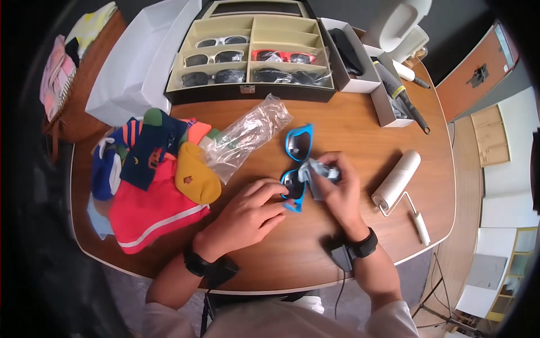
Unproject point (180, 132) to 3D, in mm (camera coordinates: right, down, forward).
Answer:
(-167, -67, 254)

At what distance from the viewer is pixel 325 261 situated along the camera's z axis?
30.7 centimetres

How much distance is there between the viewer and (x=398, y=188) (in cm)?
29.5

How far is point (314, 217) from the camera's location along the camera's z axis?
0.315 m

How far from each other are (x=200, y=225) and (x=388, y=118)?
45.3 cm

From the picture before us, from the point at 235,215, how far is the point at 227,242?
0.146 feet

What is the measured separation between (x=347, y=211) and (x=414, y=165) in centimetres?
21.6

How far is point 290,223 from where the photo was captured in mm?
310

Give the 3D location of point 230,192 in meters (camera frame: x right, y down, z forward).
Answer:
(-0.087, 0.037, 0.301)

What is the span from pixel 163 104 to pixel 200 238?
255mm

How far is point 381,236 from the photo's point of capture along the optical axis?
31.8 cm

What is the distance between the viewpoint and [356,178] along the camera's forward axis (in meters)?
0.257

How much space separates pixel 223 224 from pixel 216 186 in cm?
7.6

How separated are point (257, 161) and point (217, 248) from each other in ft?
0.546

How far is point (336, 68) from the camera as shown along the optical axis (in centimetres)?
33.0

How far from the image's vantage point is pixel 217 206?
0.291 metres

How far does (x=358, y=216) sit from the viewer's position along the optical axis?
0.264 metres

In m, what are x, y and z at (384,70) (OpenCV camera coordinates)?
(0.263, -0.252, 0.320)
